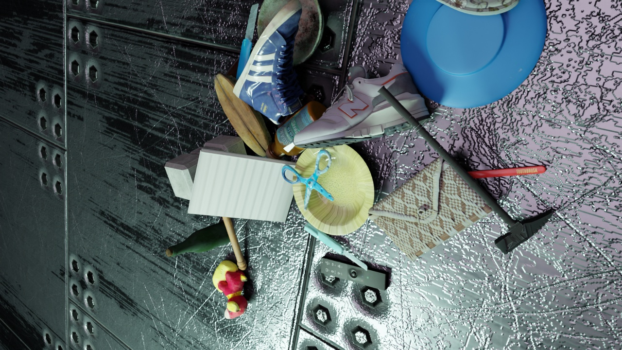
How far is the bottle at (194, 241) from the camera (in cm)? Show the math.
Edges: (166, 254), (227, 232)
Actual size across the view ~ 15.0 cm
Size in the image = sqrt((227 - 166)**2 + (254 - 232)**2) = 65 px
Focal length ~ 450 px
Distance from the camera = focal length * actual size / size in the image = 450 * 15.0 / 65 = 103.8 cm
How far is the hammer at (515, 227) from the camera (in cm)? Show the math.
Edges: (379, 89), (552, 215)
Actual size across the view ~ 32.7 cm
Size in the image = sqrt((552 - 379)**2 + (215 - 89)**2) = 214 px
Distance from the camera = focal length * actual size / size in the image = 450 * 32.7 / 214 = 68.8 cm
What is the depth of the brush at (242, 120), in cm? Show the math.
Edges: (215, 77), (266, 154)
Actual size across the view ~ 19.7 cm
Size in the image = sqrt((266 - 215)**2 + (154 - 77)**2) = 92 px
Distance from the camera = focal length * actual size / size in the image = 450 * 19.7 / 92 = 96.4 cm
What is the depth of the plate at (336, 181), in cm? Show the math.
Edges: (336, 145), (336, 235)
Actual size across the view ~ 17.7 cm
Size in the image = 235 - 145 = 90 px
Distance from the camera = focal length * actual size / size in the image = 450 * 17.7 / 90 = 88.5 cm
